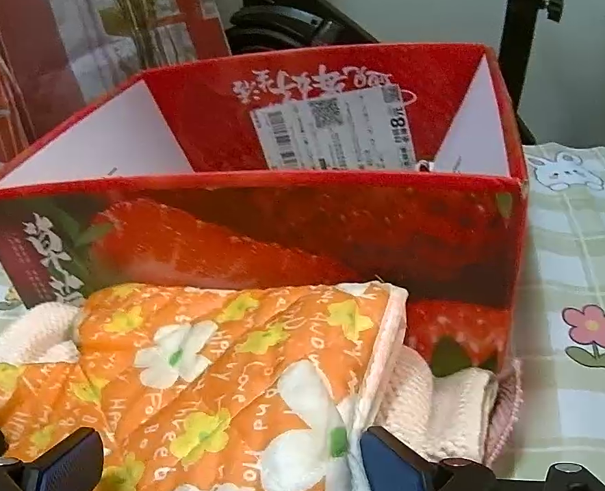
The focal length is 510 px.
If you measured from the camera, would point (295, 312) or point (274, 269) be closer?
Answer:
point (295, 312)
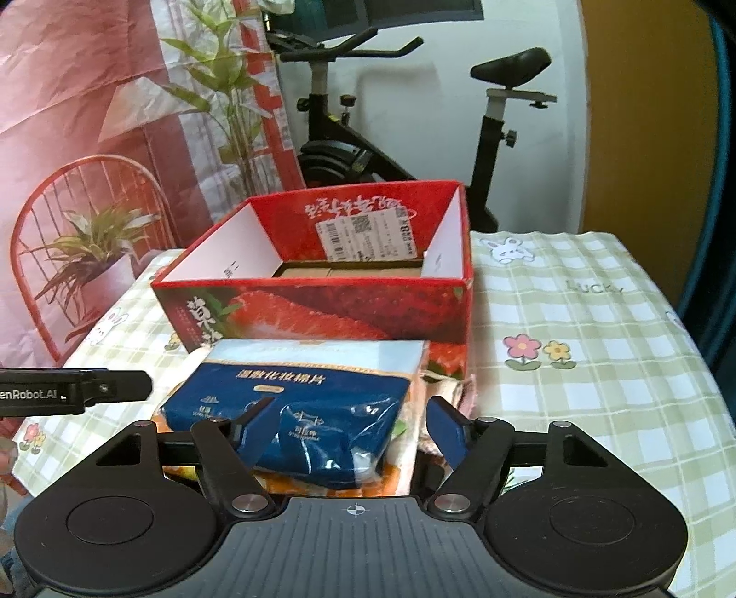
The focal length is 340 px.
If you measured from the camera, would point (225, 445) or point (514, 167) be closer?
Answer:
point (225, 445)
